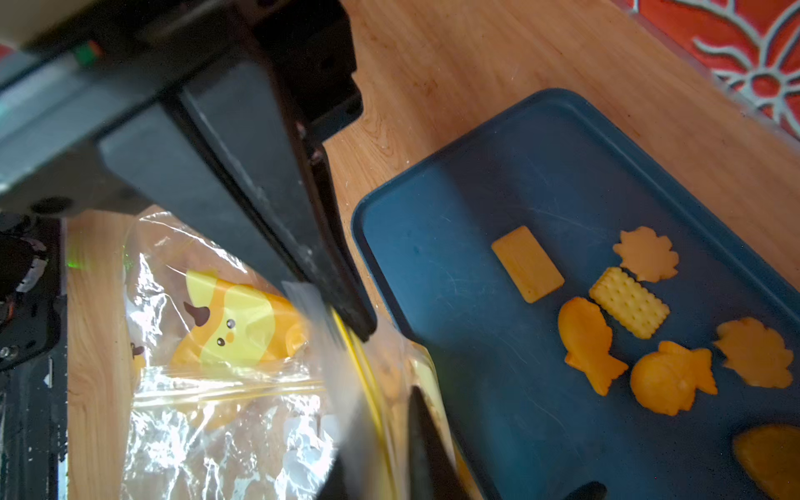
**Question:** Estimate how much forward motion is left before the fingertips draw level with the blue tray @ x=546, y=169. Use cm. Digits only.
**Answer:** 21.5

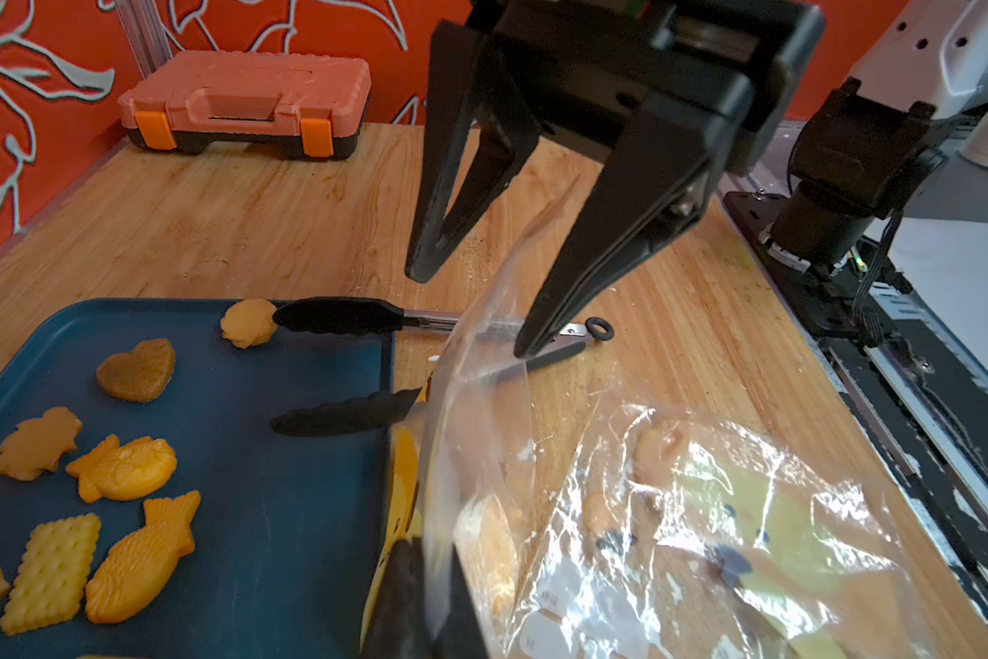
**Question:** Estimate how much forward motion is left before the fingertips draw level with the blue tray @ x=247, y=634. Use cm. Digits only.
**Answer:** 6.5

